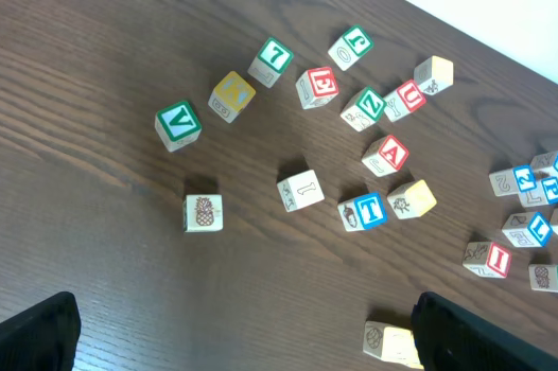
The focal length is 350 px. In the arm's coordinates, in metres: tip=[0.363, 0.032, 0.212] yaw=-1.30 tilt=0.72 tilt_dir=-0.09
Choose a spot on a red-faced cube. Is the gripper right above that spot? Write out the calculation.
Red-faced cube: pixel (385, 155)
Spot straight below the gripper: (167, 280)
Offset right in the image ≈ 0.209 m
Offset up in the image ≈ 0.125 m
Image right, in the arm's axes = (cos(yaw), sin(yaw)) = (cos(-1.30), sin(-1.30)) = (0.267, -0.964)
Image up, in the arm's axes = (-sin(yaw), cos(yaw)) = (0.964, 0.267)
Move = offset right × image right + offset up × image up = 0.209 × (0.267, -0.964) + 0.125 × (0.964, 0.267) = (0.176, -0.168) m
New position = tip + move = (0.363, 0.032) + (0.176, -0.168) = (0.539, -0.136) m
Length of the move = √(0.176² + (-0.168)²) = 0.243 m
Lined up (within 0.02 m)? 0.243 ≥ 0.02, so no
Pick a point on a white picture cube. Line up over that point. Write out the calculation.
White picture cube: pixel (300, 191)
Spot straight below the gripper: (167, 280)
Offset right in the image ≈ 0.113 m
Offset up in the image ≈ 0.081 m
Image right, in the arm's axes = (cos(yaw), sin(yaw)) = (cos(-1.30), sin(-1.30)) = (0.267, -0.964)
Image up, in the arm's axes = (-sin(yaw), cos(yaw)) = (0.964, 0.267)
Move = offset right × image right + offset up × image up = 0.113 × (0.267, -0.964) + 0.081 × (0.964, 0.267) = (0.108, -0.087) m
New position = tip + move = (0.363, 0.032) + (0.108, -0.087) = (0.471, -0.055) m
Length of the move = √(0.108² + (-0.087)²) = 0.139 m
Lined up to begin with (within 0.02 m)? 0.139 ≥ 0.02, so no
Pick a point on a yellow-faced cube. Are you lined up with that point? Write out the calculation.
Yellow-faced cube: pixel (232, 94)
Spot straight below the gripper: (167, 280)
Offset right in the image ≈ 0.046 m
Offset up in the image ≈ 0.167 m
Image right, in the arm's axes = (cos(yaw), sin(yaw)) = (cos(-1.30), sin(-1.30)) = (0.267, -0.964)
Image up, in the arm's axes = (-sin(yaw), cos(yaw)) = (0.964, 0.267)
Move = offset right × image right + offset up × image up = 0.046 × (0.267, -0.964) + 0.167 × (0.964, 0.267) = (0.173, 0.000) m
New position = tip + move = (0.363, 0.032) + (0.173, 0.000) = (0.536, 0.032) m
Length of the move = √(0.173² + 0.000²) = 0.173 m
Lined up (within 0.02 m)? 0.173 ≥ 0.02, so no
